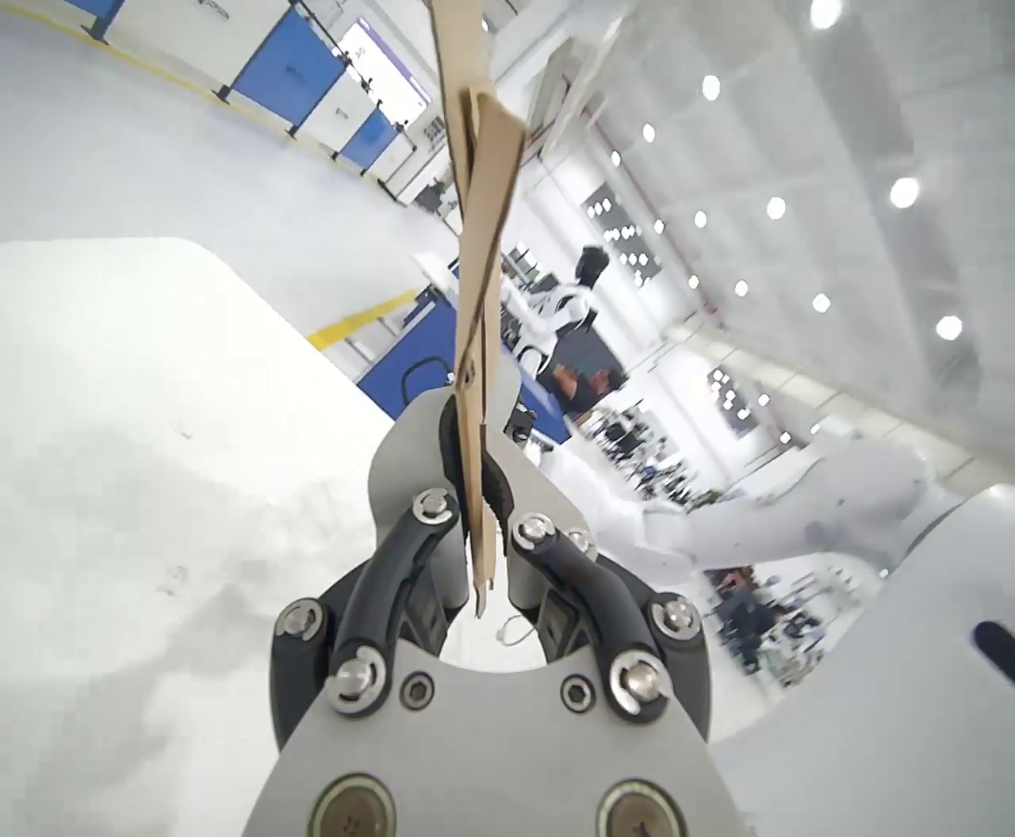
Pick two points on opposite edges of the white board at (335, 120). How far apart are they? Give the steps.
Physical size ≈ 83.3 cm
Edges: (319, 140), (361, 88)
Size in pixels = √((361 − 319)² + (140 − 88)²) = 67 px
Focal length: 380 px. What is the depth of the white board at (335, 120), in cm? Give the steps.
Distance = focal length × physical size / size in pixels = 380 × 83.3 / 67 = 472.4 cm
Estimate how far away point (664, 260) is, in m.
8.390
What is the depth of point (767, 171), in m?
6.343
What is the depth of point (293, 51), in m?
3.361
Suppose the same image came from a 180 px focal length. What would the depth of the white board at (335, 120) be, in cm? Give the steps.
Distance = focal length × physical size / size in pixels = 180 × 83.3 / 67 = 223.8 cm
